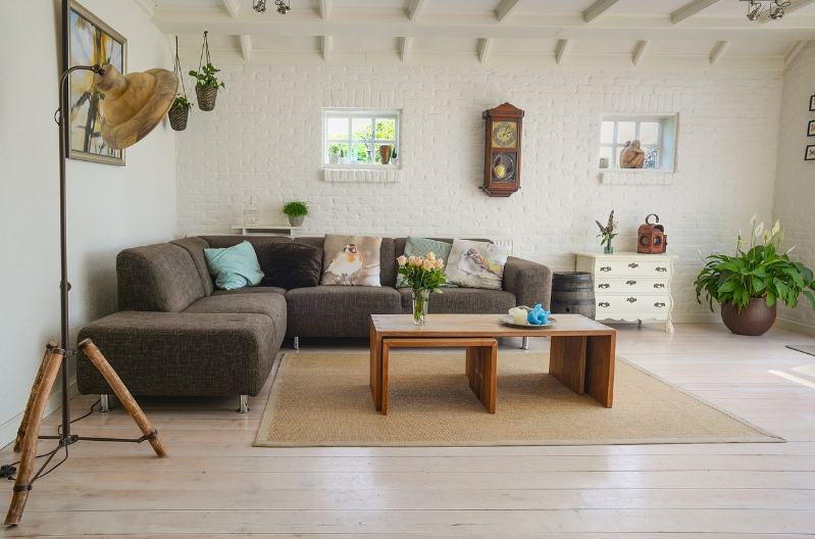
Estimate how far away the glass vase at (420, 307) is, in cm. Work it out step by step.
Edges: (422, 288), (417, 324)
True size ≈ 20.9 cm
Apparent size = sqrt((422 - 417)^2 + (324 - 288)^2) = 36 px
Focal length ≈ 640 px
Distance from the camera = focal length * true size / apparent size = 640 * 20.9 / 36 = 371.6 cm
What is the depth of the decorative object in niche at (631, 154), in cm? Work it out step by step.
Edges: (634, 139), (634, 168)
True size ≈ 29.4 cm
Apparent size = 168 - 139 = 29 px
Distance from the camera = focal length * true size / apparent size = 640 * 29.4 / 29 = 648.8 cm
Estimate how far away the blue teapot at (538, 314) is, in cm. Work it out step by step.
Edges: (527, 314), (549, 314)
True size ≈ 12.8 cm
Apparent size = 549 - 527 = 22 px
Distance from the camera = focal length * true size / apparent size = 640 * 12.8 / 22 = 372.4 cm
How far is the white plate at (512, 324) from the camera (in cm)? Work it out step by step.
Edges: (499, 321), (556, 323)
True size ≈ 33.3 cm
Apparent size = sqrt((556 - 499)^2 + (323 - 321)^2) = 57 px
Distance from the camera = focal length * true size / apparent size = 640 * 33.3 / 57 = 373.9 cm
